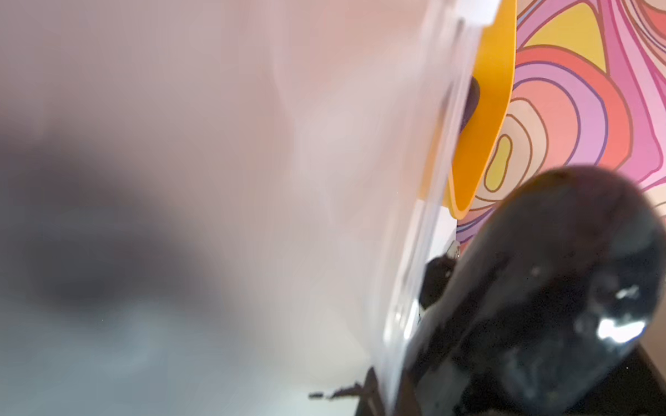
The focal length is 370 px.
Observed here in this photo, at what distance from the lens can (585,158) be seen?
50.3 cm

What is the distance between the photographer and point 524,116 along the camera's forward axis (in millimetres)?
537

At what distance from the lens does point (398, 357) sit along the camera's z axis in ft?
0.317

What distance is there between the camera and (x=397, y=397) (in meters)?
0.083

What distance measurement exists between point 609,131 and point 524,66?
0.490ft

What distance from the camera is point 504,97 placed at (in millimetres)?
419

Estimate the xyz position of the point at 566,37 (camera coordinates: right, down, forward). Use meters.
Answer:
(0.332, -0.227, 0.472)

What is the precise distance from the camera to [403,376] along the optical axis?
90 mm

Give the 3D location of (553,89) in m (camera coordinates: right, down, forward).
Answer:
(0.328, -0.165, 0.502)

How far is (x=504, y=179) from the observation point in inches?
23.02

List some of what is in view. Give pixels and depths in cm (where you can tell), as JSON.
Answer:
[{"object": "clear bag", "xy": [193, 81]}, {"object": "glossy dark eggplant", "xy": [563, 289]}, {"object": "yellow tray", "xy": [488, 110], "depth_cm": 41.2}]

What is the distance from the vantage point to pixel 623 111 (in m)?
0.458
